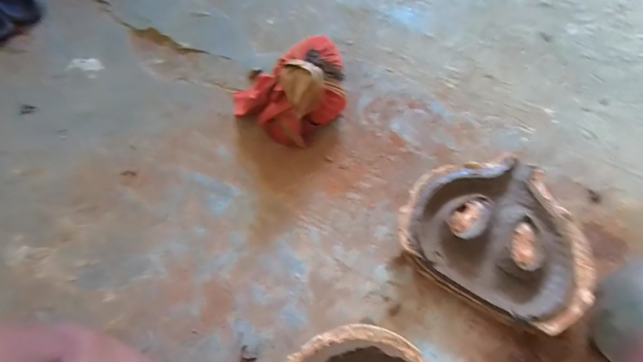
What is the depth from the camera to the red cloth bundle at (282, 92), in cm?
64.9
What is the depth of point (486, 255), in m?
0.52
